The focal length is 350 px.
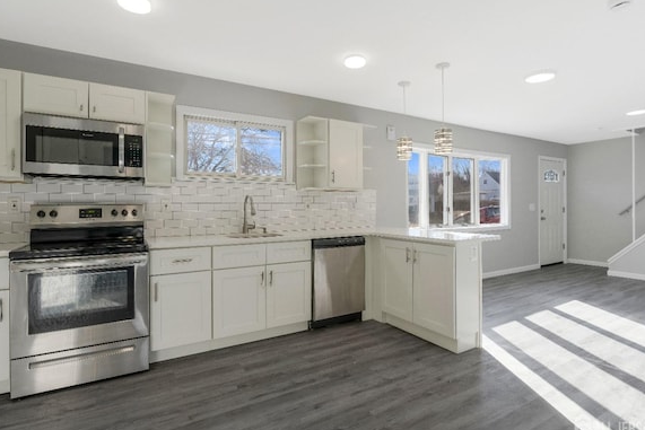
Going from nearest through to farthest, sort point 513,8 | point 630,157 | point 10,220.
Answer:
1. point 513,8
2. point 10,220
3. point 630,157

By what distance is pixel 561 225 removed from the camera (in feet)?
23.2

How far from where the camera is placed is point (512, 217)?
20.3 feet

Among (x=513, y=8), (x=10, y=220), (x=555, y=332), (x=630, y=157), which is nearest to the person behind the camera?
(x=513, y=8)

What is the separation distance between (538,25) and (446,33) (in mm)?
625

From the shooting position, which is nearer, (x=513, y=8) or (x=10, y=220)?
(x=513, y=8)

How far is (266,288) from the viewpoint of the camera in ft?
10.5

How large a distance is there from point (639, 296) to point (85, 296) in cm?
621

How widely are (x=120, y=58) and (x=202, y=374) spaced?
8.98ft

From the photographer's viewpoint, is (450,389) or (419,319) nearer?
(450,389)

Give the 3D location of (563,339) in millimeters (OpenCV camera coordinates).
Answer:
(2186, 1127, 3146)

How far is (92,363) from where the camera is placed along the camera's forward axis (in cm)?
251

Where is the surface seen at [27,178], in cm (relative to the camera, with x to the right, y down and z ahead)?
(-221, -27, 270)

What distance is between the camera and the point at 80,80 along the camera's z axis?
2.93 m

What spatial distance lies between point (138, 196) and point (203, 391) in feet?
5.88

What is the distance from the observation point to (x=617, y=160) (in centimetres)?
646

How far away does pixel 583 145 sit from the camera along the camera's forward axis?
697cm

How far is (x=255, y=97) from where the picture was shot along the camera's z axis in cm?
378

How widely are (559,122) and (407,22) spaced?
419cm

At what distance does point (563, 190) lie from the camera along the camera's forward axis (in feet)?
23.2

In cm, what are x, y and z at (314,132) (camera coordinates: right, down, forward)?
(-9, -97, 411)

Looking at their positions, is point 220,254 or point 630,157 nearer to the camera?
point 220,254

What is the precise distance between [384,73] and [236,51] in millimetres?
1396
